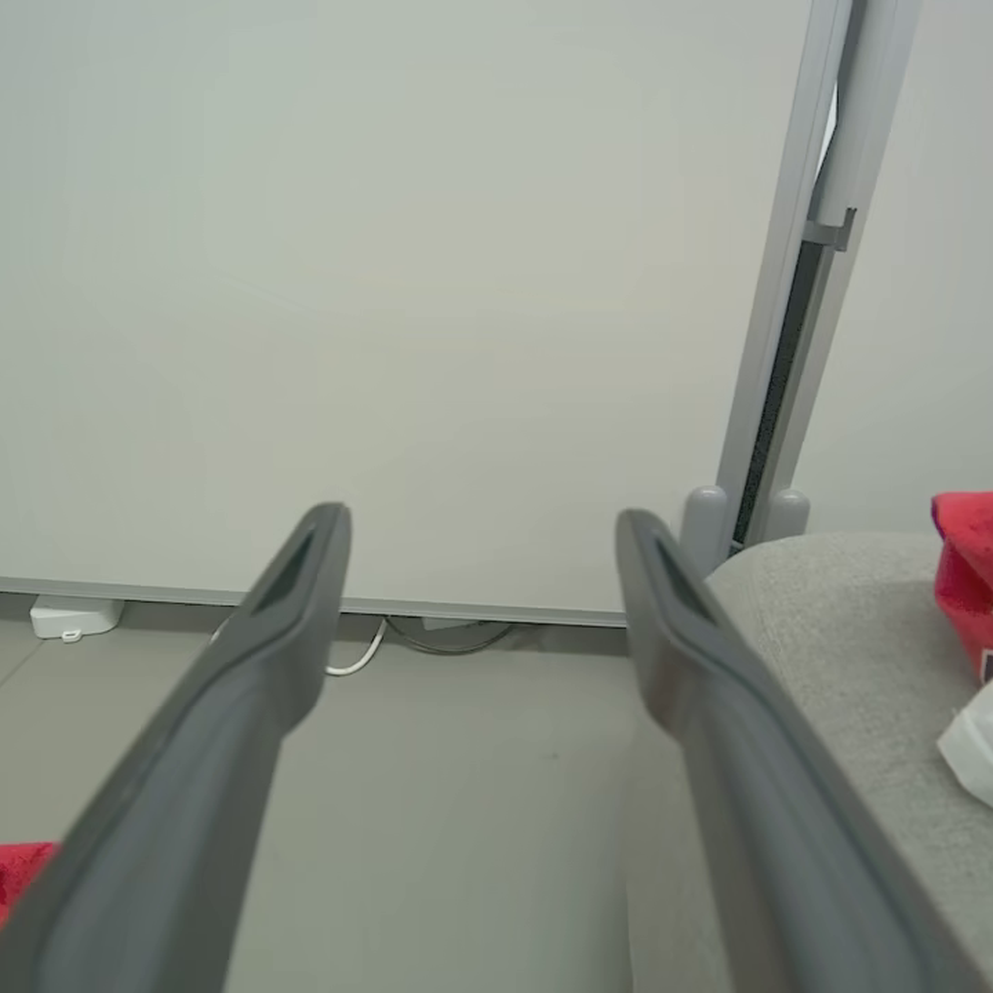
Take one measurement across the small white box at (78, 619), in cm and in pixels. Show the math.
Physical size ≈ 9.8 cm
Opposite edges: (30, 616), (118, 623)
Apparent size = sqrt((118 - 30)^2 + (623 - 616)^2) = 88 px
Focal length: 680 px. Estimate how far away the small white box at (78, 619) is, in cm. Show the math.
Depth = focal length * physical size / apparent size = 680 * 9.8 / 88 = 75.7 cm
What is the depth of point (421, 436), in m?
0.658
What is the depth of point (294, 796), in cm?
61.9
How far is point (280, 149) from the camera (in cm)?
54.5
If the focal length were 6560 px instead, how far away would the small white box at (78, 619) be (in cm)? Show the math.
Depth = focal length * physical size / apparent size = 6560 * 9.8 / 88 = 730.5 cm
